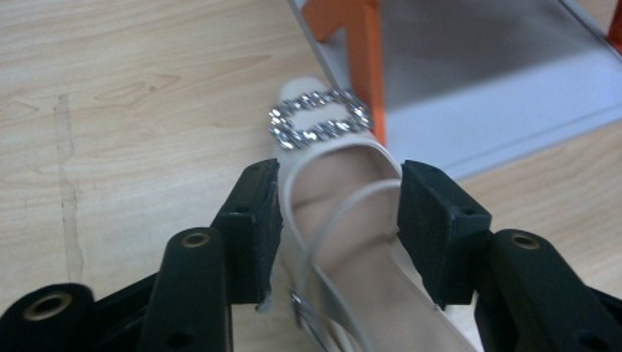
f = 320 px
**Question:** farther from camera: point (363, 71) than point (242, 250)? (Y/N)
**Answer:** Y.

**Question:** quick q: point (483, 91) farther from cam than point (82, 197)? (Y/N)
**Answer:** Y.

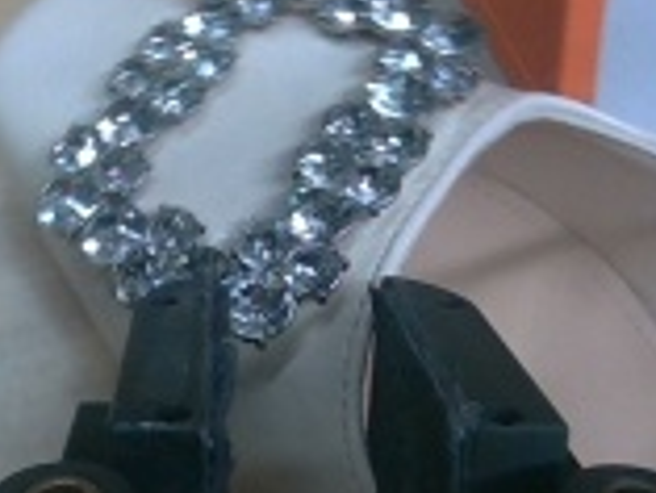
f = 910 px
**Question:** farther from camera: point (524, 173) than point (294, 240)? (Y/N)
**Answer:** Y.

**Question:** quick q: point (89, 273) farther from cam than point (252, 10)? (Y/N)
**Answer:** N.

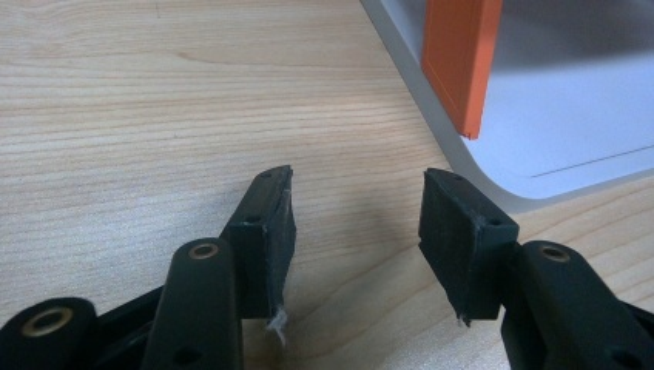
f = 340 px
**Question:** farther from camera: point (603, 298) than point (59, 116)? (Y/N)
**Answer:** N.

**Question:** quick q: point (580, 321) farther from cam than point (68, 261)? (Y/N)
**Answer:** N.

